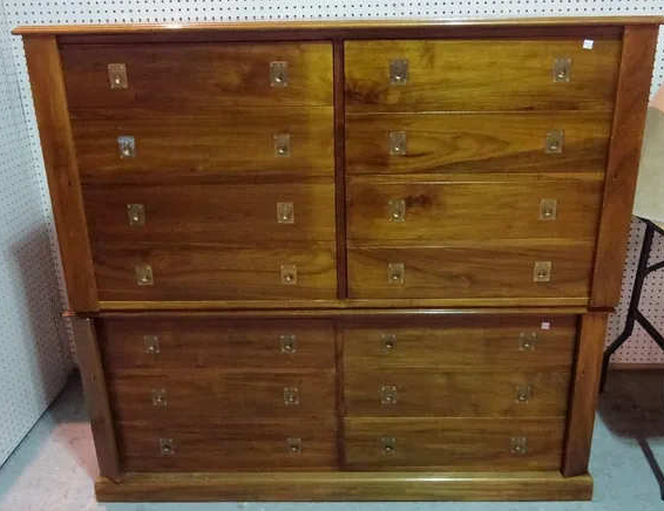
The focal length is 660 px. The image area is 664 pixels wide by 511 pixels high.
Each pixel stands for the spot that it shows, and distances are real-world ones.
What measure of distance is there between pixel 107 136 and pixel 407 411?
1.09 metres

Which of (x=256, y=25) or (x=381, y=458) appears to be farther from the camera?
(x=381, y=458)

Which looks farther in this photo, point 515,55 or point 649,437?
point 649,437

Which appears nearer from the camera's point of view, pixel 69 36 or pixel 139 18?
pixel 69 36

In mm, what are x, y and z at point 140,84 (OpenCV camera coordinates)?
(-453, -403, 1574)

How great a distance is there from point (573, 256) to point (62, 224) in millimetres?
1299

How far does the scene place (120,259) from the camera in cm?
173

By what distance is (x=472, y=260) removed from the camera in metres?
1.70

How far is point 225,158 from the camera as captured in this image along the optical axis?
1629 mm

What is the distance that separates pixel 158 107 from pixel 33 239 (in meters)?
0.97

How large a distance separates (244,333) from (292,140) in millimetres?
558

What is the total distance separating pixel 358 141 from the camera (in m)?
1.60

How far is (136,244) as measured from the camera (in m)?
1.72

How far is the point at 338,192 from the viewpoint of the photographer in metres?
1.65

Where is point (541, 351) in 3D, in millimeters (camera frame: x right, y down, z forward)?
(573, 262, 1814)

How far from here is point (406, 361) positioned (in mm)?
1838

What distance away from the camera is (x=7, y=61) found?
213 cm

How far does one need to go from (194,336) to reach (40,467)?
0.76 meters

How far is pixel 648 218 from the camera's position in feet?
5.93

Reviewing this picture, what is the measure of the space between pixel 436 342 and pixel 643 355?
1150mm

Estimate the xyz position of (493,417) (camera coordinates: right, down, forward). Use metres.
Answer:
(0.46, 0.46, 1.89)
